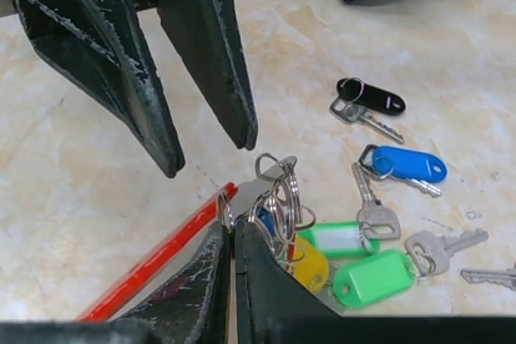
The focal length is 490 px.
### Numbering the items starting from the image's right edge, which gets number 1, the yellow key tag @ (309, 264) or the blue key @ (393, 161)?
the blue key

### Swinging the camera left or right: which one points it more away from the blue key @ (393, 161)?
left

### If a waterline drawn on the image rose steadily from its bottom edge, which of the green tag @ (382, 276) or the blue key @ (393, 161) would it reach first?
the green tag

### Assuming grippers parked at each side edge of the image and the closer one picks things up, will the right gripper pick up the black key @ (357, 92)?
yes

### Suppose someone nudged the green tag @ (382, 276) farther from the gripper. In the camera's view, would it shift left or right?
right

